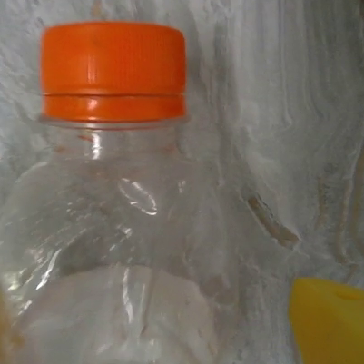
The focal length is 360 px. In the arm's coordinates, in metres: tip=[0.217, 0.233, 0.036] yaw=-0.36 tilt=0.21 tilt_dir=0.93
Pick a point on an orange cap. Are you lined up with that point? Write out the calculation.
Orange cap: pixel (113, 72)
Where the gripper would land: (141, 253)
Offset right in the picture ≈ -0.007 m
Offset up in the picture ≈ 0.057 m
Picture right, in the arm's axes = (cos(yaw), sin(yaw)) = (cos(-0.36), sin(-0.36)) = (0.936, -0.352)
Picture up, in the arm's axes = (-sin(yaw), cos(yaw)) = (0.352, 0.936)
Move = offset right × picture right + offset up × picture up = -0.007 × (0.936, -0.352) + 0.057 × (0.352, 0.936) = (0.014, 0.056) m
Target = tip + move = (0.217, 0.233) + (0.014, 0.056) = (0.231, 0.289) m
Distance to move = √(0.014² + 0.056²) = 0.058 m
Lined up (within 0.02 m)? 0.058 ≥ 0.02, so no
